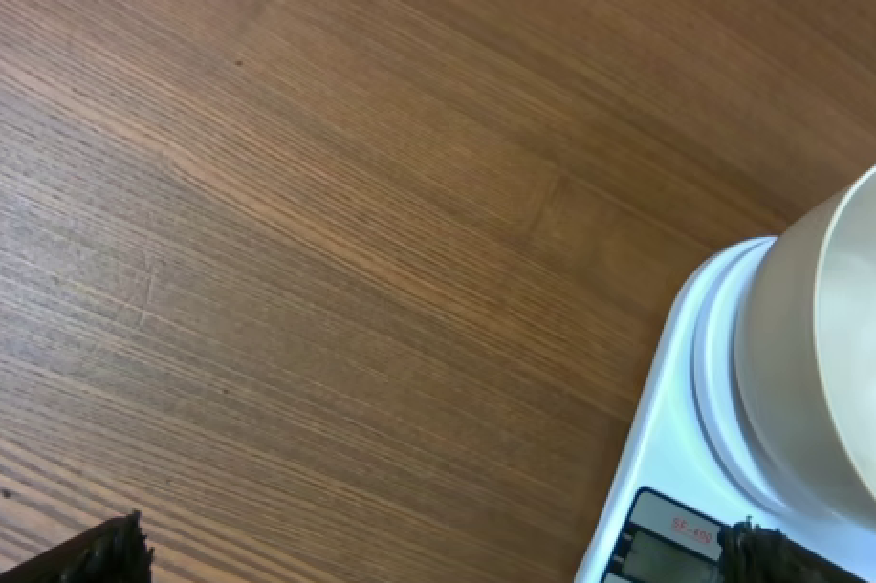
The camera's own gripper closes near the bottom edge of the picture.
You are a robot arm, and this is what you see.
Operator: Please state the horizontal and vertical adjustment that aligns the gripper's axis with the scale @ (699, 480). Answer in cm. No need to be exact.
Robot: right: 12, down: 11
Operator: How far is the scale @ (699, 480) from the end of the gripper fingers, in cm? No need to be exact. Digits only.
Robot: 23
